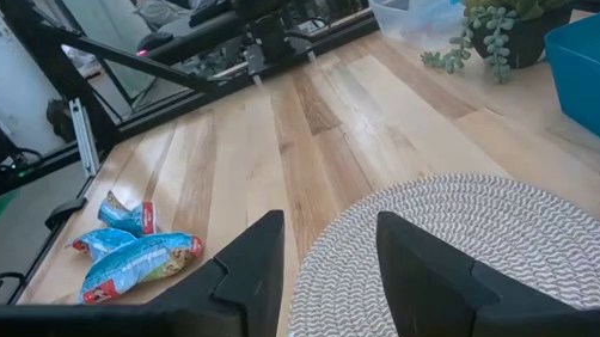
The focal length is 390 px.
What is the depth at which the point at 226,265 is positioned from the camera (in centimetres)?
7.2

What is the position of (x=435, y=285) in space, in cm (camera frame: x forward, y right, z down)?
(7.1, 2.5, 2.1)

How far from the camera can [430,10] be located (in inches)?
20.01

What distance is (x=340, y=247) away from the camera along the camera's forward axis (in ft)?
0.943

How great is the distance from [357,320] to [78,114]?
0.648 metres

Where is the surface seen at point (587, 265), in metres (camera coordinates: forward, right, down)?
(0.208, 0.153, 0.052)

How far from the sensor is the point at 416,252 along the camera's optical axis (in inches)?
3.12

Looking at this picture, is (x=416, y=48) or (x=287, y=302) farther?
(x=416, y=48)

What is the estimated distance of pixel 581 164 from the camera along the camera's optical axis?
10.82 inches

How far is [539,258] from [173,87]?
29.64 inches

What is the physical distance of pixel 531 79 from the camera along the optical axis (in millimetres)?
385

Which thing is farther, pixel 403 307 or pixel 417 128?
pixel 417 128

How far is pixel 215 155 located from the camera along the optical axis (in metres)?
0.524

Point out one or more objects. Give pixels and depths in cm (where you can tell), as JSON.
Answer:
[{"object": "loose bars", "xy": [135, 249], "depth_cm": 34.9}, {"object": "woven disc", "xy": [484, 253]}]

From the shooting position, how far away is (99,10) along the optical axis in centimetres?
311.4

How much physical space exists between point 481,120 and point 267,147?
24.5 centimetres

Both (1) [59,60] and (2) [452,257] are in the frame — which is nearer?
(2) [452,257]

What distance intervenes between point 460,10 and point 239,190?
0.356 metres
